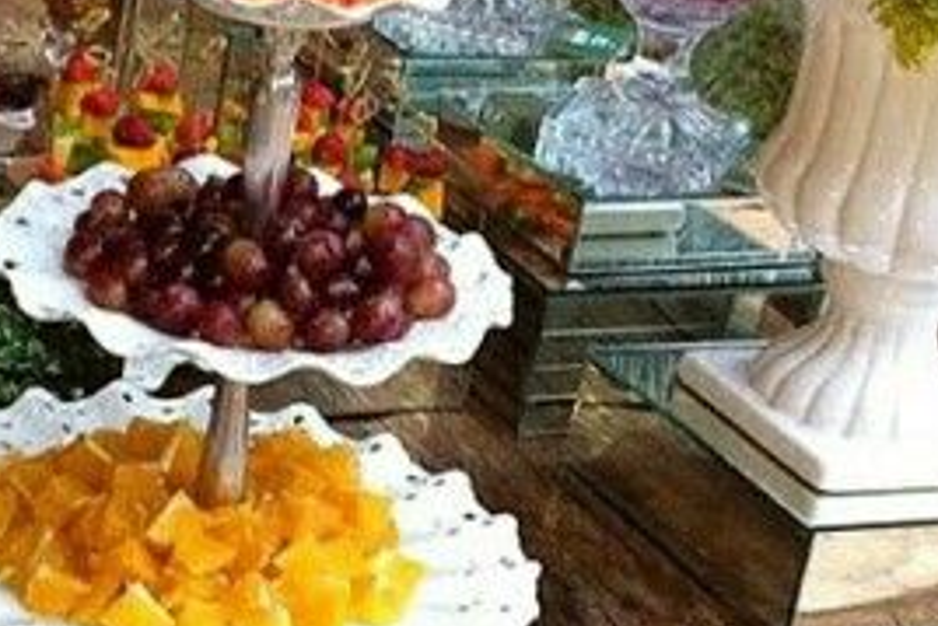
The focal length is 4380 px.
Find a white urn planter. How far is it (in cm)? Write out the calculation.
Pixel: (890, 257)
Edges: (862, 487), (918, 68)
Span in the image = √((918 − 862)² + (487 − 68)²) = 423 px
Real span ≈ 21.0 cm
Distance from the camera = focal length × real span ÷ span in the image = 4380 × 21.0 ÷ 423 = 217.4 cm
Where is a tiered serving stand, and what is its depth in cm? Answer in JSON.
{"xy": [425, 505], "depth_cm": 218.1}
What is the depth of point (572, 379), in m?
2.358
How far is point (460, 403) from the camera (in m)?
2.375
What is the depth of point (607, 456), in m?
2.300
